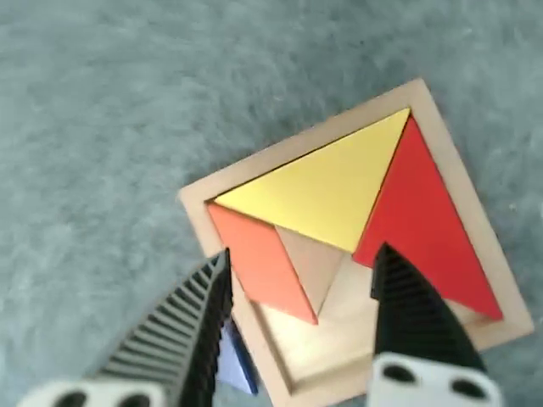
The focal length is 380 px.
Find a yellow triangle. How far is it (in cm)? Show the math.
Pixel: (327, 191)
Endpoints: (310, 153), (356, 249)
Size in pixels = sqrt((356 - 310)^2 + (249 - 153)^2) = 106 px
Real size ≈ 4.6 cm
Distance from the camera = focal length * real size / size in pixels = 380 * 4.6 / 106 = 16.5 cm
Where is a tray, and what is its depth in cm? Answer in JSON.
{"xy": [297, 145], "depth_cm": 16.8}
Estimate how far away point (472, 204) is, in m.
0.16
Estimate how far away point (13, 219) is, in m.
0.20
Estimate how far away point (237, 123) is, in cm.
17.8
